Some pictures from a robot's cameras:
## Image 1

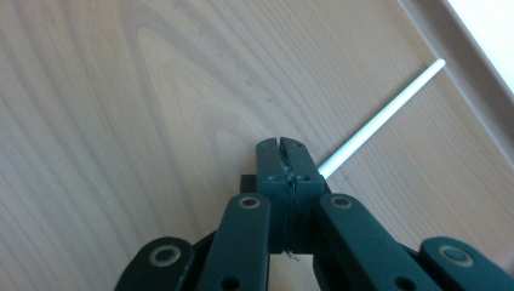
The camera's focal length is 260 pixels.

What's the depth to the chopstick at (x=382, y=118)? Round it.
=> Around 0.12 m.
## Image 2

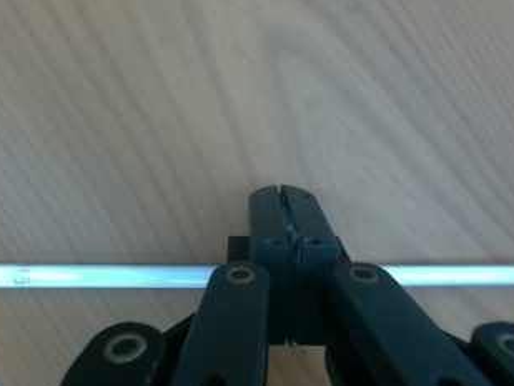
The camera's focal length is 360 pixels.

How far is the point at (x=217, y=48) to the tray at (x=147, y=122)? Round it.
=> approx 0.03 m
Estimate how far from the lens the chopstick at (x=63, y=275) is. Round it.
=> It's about 0.11 m away.
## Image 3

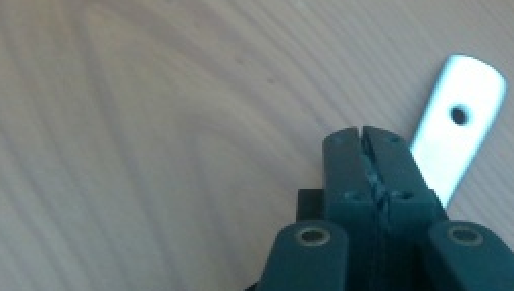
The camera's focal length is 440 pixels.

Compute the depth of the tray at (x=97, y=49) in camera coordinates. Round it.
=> 0.14 m from the camera.
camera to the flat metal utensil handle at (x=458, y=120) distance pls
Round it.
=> It's roughly 0.12 m from the lens.
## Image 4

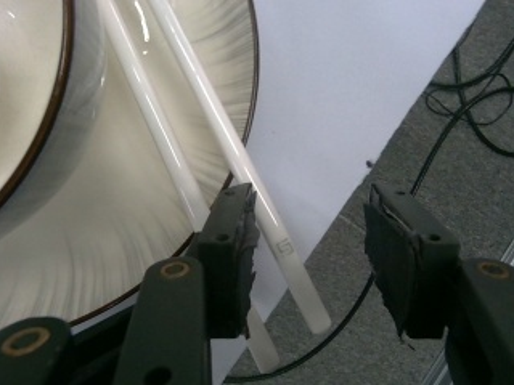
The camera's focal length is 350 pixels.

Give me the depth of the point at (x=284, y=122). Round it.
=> 0.15 m or so.
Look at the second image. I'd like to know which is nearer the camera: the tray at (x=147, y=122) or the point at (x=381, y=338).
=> The point at (x=381, y=338), I think.
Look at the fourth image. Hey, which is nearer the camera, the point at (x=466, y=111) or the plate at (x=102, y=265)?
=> The plate at (x=102, y=265) is nearer.
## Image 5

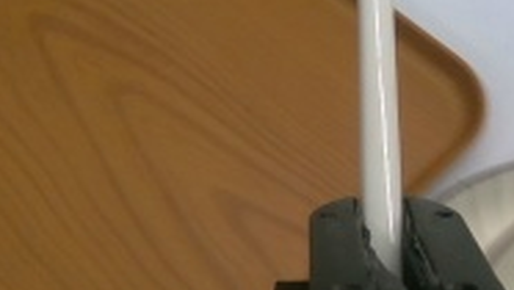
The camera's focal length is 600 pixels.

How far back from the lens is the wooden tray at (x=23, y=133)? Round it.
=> 0.28 m or so.
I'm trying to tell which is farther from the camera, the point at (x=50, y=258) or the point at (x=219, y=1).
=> The point at (x=219, y=1) is more distant.
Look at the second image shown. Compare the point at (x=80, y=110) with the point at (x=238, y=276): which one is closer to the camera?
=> The point at (x=238, y=276) is closest.
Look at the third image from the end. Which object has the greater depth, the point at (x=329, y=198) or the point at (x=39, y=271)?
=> The point at (x=39, y=271) is further.
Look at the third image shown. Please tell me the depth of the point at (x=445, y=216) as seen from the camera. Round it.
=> 0.07 m, roughly.
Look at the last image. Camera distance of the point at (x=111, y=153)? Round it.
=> Close to 0.27 m.
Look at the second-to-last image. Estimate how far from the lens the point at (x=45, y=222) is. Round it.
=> I'd estimate 0.13 m.
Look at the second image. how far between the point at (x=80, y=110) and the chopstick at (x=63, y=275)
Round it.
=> Somewhere around 0.05 m.
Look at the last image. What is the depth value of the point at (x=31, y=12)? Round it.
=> The depth is 0.32 m.
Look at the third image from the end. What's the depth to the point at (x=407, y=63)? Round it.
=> Roughly 0.12 m from the viewpoint.
